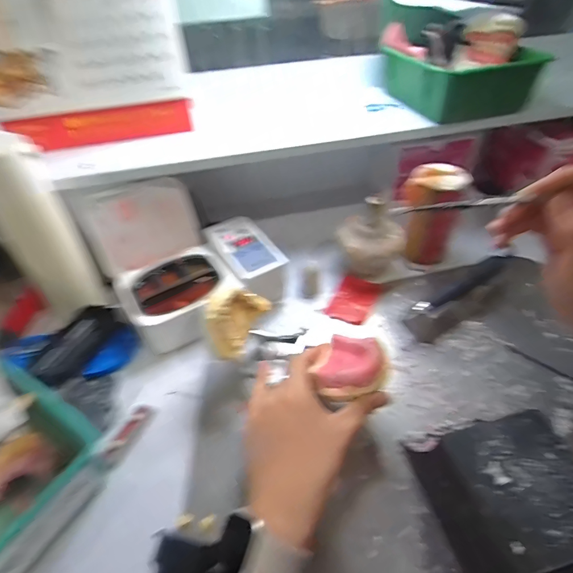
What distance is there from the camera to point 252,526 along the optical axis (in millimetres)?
256

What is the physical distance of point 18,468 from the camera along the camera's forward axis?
1.106 feet

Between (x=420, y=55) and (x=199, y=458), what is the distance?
1.869 ft

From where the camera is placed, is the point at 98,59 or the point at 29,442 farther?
the point at 98,59

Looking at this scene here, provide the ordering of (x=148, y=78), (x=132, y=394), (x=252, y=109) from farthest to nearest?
(x=252, y=109) > (x=148, y=78) > (x=132, y=394)

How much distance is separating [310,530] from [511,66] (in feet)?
1.900

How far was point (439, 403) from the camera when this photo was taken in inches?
15.50

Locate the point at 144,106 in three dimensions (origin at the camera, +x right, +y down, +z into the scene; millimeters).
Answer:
(-187, -237, 501)

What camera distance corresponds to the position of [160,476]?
1.170 feet

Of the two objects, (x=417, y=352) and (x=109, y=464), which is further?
(x=417, y=352)

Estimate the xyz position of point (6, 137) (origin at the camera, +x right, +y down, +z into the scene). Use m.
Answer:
(-0.276, -0.147, 0.376)

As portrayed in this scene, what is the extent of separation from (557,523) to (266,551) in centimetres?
18.4

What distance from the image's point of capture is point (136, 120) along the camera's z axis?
510 millimetres

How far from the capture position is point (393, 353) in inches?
17.83

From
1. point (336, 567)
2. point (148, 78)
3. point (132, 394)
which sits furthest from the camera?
point (148, 78)

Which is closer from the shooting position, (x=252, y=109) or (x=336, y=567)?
(x=336, y=567)

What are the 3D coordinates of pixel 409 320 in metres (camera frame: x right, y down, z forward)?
(0.149, 0.042, 0.463)

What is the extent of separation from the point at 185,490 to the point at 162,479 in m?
0.026

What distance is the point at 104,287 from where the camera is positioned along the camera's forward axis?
492 mm

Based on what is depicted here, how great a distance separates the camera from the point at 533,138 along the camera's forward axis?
0.615m

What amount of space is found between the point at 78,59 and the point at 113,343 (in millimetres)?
339

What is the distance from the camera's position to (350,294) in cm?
51.7

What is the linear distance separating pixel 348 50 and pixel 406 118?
6.38 inches
